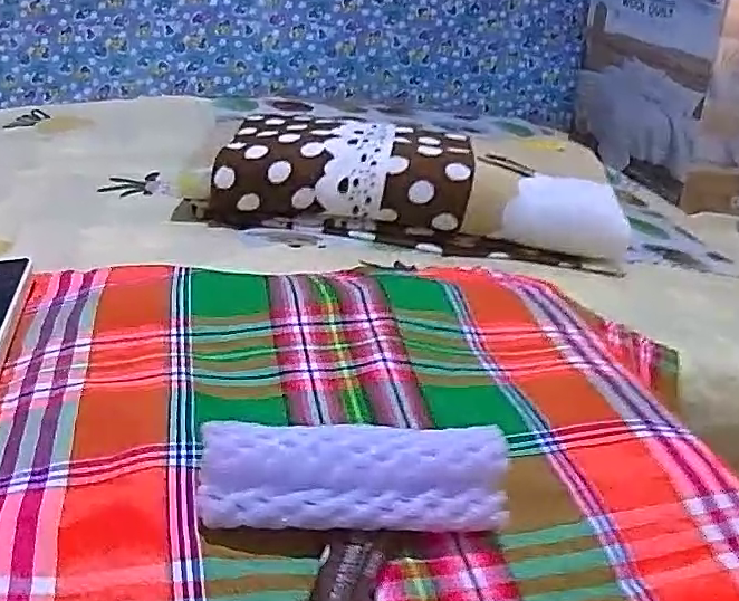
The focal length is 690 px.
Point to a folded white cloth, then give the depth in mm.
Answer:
[355, 474], 225 mm

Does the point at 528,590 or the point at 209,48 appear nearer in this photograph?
the point at 528,590

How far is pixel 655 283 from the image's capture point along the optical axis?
0.79 meters

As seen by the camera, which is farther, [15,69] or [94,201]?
[15,69]

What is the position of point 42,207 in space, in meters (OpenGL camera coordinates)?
(-0.394, 0.134, -0.773)

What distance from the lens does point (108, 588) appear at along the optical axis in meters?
0.20

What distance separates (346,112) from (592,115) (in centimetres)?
53.1

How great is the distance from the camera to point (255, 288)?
14.95 inches

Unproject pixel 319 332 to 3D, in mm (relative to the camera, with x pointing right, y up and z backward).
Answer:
(-25, -16, -355)

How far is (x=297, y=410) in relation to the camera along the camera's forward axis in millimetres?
304

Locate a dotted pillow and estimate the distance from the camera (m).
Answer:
(355, 174), 0.739 m

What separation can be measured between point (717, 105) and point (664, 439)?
1.03 metres

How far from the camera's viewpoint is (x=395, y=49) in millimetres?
1377

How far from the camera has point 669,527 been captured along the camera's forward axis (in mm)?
254

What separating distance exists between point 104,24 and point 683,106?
1.08 meters

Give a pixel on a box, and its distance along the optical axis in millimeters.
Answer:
(700,83), 1107 millimeters

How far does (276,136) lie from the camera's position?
784 mm

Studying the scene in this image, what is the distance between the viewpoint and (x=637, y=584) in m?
0.23

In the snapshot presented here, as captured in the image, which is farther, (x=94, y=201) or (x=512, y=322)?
(x=94, y=201)

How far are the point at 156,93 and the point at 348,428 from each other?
1.23 meters
